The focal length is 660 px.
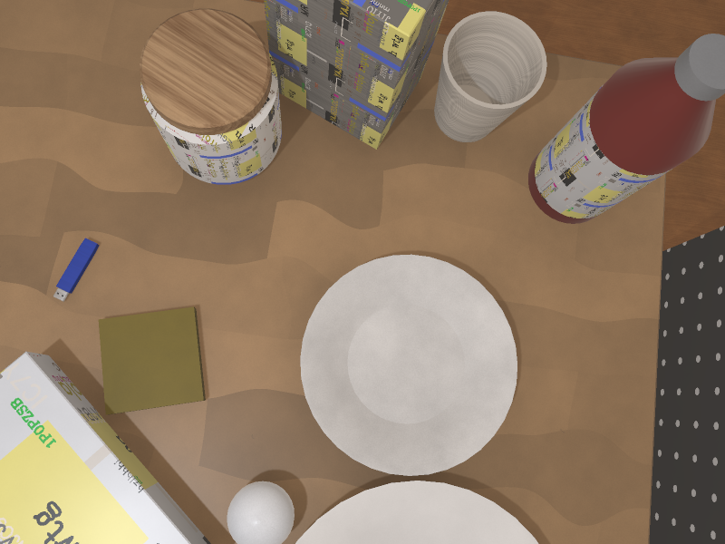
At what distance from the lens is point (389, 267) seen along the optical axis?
1.523ft

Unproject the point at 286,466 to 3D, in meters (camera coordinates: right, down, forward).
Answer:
(-0.052, 0.133, 0.450)

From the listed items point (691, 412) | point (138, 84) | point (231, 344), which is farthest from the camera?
point (691, 412)

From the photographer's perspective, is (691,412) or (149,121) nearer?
(149,121)

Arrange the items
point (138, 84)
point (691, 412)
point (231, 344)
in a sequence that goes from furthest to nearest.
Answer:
point (691, 412)
point (138, 84)
point (231, 344)

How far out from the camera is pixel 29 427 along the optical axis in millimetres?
404

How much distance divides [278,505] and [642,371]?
27.9 centimetres

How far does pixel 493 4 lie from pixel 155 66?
41.04 inches

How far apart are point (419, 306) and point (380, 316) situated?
0.029m

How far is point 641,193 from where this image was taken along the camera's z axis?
0.512m

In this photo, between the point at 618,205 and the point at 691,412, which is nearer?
the point at 618,205

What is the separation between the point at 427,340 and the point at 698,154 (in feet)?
3.339

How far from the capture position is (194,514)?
0.439 m

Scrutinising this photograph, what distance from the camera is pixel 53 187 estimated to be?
473 mm

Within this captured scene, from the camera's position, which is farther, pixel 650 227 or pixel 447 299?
pixel 650 227

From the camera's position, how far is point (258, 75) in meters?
0.393

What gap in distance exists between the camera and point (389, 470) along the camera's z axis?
435mm

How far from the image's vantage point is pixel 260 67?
1.294 ft

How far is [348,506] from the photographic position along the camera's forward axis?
1.410 ft

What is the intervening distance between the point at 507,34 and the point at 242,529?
368 millimetres

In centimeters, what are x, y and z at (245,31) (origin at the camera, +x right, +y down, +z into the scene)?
(-7.1, -14.6, 39.8)

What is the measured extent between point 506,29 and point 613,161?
12.5cm

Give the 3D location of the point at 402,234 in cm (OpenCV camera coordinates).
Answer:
(3.0, -2.8, 48.9)
